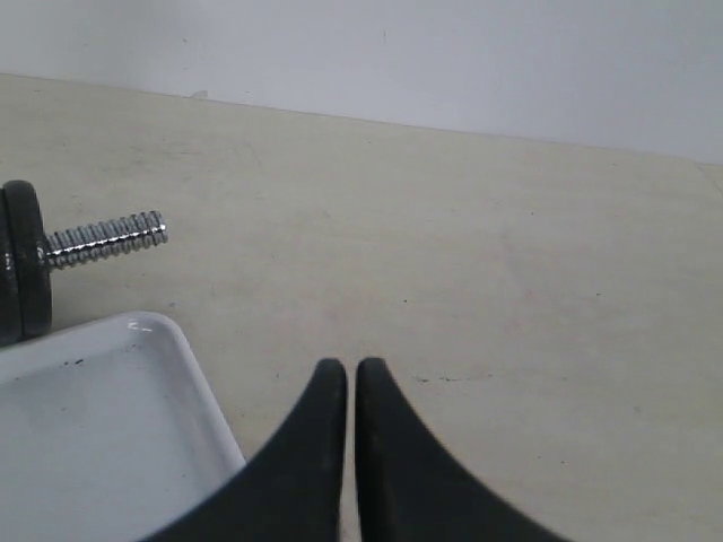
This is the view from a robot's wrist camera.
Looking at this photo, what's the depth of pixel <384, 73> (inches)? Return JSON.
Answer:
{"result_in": 25.4}
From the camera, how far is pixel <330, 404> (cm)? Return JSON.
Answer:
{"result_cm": 9.4}
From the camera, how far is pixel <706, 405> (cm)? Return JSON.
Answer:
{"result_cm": 36.0}
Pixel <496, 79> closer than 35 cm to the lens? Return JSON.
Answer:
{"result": false}
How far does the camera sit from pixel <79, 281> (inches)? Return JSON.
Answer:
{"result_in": 15.5}
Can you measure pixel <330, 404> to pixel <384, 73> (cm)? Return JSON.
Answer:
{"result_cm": 59.7}
